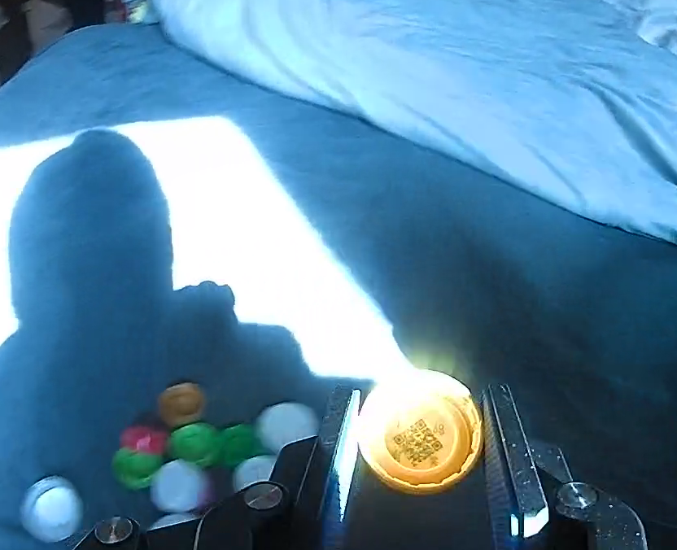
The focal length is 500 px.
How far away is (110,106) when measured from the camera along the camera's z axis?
0.697m

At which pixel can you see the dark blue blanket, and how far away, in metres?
(496, 247), 0.494 metres

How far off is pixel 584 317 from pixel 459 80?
423 mm

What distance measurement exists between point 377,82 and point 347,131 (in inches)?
3.47

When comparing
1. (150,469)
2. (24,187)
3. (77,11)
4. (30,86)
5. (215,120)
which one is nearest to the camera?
(150,469)

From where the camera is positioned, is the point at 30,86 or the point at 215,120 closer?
the point at 215,120

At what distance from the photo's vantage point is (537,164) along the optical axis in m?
0.568

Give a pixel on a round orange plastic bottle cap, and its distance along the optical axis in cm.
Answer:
(421, 443), 10.7 cm

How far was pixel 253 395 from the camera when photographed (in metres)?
0.351

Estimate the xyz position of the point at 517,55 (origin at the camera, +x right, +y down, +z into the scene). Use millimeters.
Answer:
(311, -398, 794)

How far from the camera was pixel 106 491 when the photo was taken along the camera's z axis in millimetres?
280

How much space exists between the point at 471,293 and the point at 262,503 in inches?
15.20

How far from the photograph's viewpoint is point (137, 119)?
667mm

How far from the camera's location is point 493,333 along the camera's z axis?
40.4 centimetres

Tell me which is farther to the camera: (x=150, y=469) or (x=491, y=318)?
(x=491, y=318)

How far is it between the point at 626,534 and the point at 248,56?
82.4 cm

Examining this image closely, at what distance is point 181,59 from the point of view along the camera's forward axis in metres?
0.852

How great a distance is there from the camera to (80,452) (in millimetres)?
300

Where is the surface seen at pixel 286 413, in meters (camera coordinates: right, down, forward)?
(-0.037, 0.094, 0.330)
